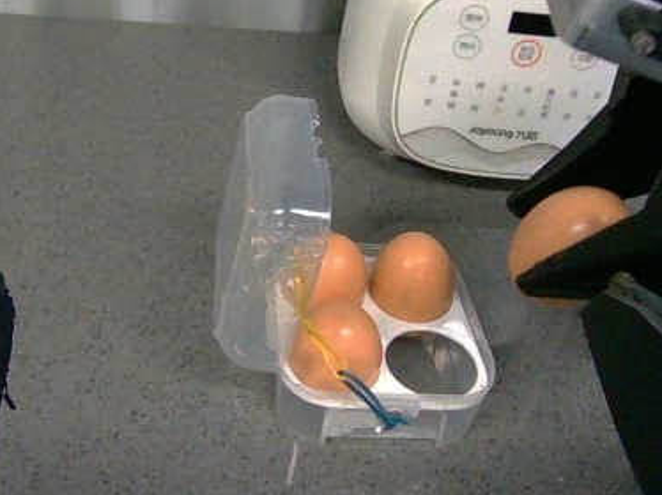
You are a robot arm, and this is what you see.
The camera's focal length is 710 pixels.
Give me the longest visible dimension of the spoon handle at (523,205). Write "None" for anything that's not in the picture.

None

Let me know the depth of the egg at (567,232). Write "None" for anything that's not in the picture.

about 258 millimetres

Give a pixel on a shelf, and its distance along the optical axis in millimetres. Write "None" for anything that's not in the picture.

None

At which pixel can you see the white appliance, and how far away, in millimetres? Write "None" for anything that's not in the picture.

(485,53), 438 millimetres

